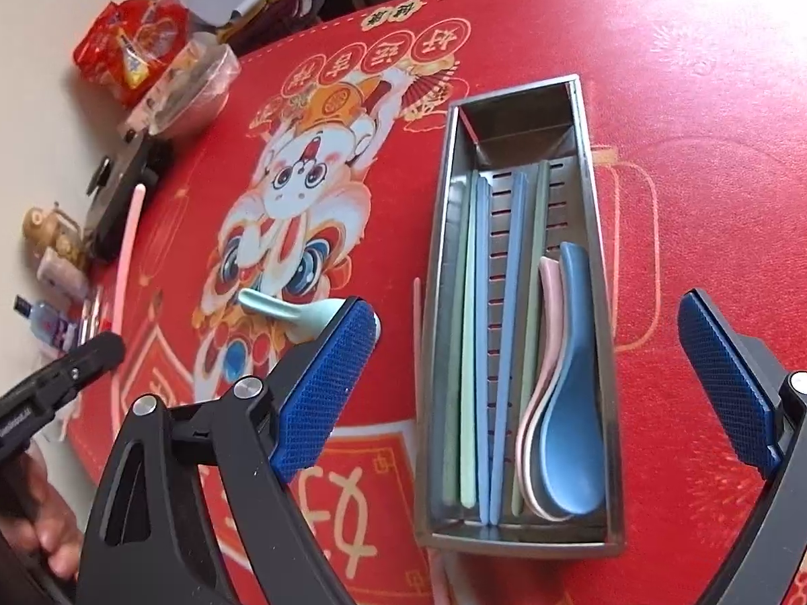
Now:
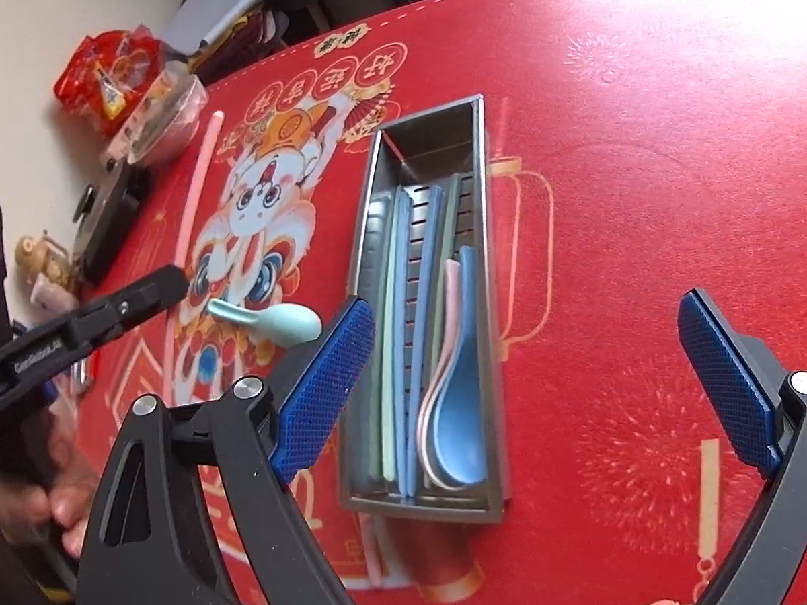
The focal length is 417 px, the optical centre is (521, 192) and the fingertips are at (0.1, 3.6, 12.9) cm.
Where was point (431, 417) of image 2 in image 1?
[535, 437]
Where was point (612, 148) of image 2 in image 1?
[713, 143]
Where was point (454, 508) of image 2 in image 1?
[563, 543]
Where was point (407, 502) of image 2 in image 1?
[493, 534]
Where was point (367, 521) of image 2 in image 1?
[436, 553]
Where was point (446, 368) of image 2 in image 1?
[551, 381]
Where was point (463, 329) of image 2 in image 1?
[573, 336]
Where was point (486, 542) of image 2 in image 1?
[582, 573]
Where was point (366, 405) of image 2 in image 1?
[442, 422]
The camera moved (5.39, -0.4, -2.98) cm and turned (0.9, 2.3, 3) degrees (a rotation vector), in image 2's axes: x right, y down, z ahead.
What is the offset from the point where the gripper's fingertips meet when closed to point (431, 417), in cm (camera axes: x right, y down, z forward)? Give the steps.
In image 1: (535, 437)
Lens distortion: too large to triangulate
Estimated depth ≈ 19.6 cm
Right of the camera ≈ -4.8 cm
Down from the camera ≈ 12.1 cm
From the fingertips = (right, down, depth) - fingertips = (-4.8, 12.1, 19.6) - (0.1, 3.6, 12.9) = (-4.9, 8.5, 6.7) cm
If I closed now, would that point be between the fingertips? no
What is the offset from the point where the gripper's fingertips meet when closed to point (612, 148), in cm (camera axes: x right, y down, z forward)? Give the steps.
In image 1: (713, 143)
Lens distortion: too large to triangulate
Estimated depth ≈ 30.3 cm
Right of the camera ≈ 6.8 cm
Down from the camera ≈ -3.3 cm
From the fingertips = (right, down, depth) - fingertips = (6.8, -3.3, 30.3) - (0.1, 3.6, 12.9) = (6.7, -6.9, 17.4) cm
If I closed now, would that point be between the fingertips? no
